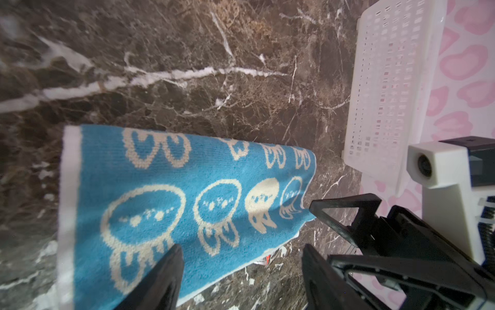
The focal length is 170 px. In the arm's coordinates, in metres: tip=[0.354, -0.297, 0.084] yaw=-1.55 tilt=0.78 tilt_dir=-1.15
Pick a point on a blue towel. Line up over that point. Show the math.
Blue towel: pixel (153, 190)
Going straight down, the gripper lands at: (188, 213)
Error right in the image ≈ -0.024 m
Error up in the image ≈ 0.026 m
Image right, in the arm's axes = (cos(yaw), sin(yaw)) = (cos(-1.55), sin(-1.55)) = (0.021, -1.000)
Image up, in the arm's axes = (-sin(yaw), cos(yaw)) = (1.000, 0.021)
Move = error right × image right + error up × image up = -0.024 × (0.021, -1.000) + 0.026 × (1.000, 0.021) = (0.025, 0.025) m
Target = tip + move = (0.354, -0.297) + (0.025, 0.025) = (0.379, -0.272) m
Distance to move = √(0.025² + 0.025²) = 0.035 m
Lined up before moving (within 0.02 m)? 0.035 ≥ 0.02, so no
